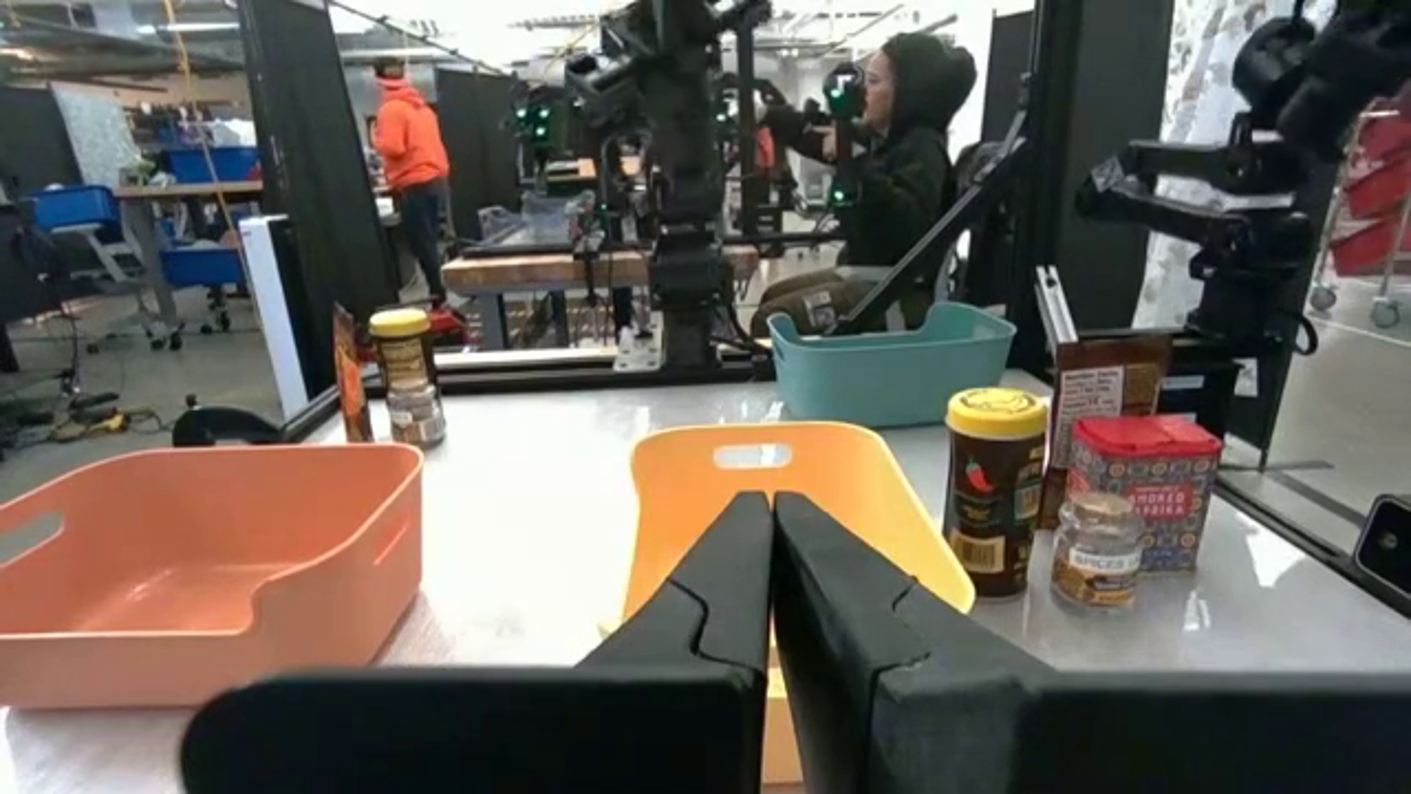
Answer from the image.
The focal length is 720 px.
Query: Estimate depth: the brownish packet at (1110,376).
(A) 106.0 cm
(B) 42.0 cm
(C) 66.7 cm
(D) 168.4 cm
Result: B
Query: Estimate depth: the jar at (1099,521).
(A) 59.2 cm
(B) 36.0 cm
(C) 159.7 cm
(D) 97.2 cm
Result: B
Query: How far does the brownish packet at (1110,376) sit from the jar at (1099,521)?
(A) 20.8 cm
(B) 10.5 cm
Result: B
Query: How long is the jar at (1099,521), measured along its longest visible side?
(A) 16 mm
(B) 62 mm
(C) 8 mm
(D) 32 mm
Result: B
